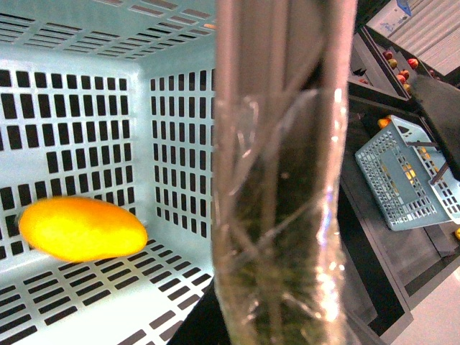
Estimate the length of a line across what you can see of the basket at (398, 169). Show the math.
Real size ≈ 37.8 cm
Edges: (385, 126), (433, 223)
Size in pixels = sqrt((433 - 385)^2 + (223 - 126)^2) = 108 px
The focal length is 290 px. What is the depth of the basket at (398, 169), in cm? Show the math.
Depth = focal length * real size / size in pixels = 290 * 37.8 / 108 = 101.5 cm
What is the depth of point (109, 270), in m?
0.272
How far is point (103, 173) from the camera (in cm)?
29.7
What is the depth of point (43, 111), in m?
0.252
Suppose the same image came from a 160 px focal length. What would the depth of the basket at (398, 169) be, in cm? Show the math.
Depth = focal length * real size / size in pixels = 160 * 37.8 / 108 = 56.0 cm
